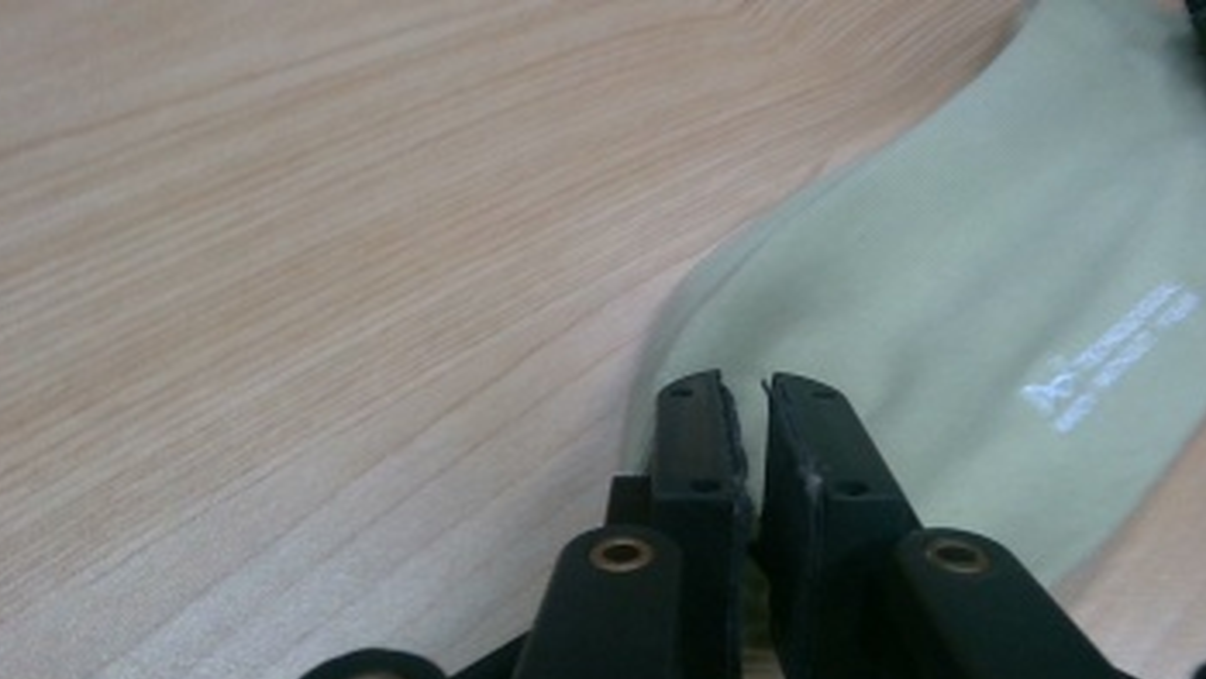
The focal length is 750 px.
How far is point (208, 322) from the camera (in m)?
0.125
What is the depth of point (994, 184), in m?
0.138
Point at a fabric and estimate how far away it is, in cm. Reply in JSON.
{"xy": [1031, 280], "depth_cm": 12.6}
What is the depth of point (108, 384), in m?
0.118
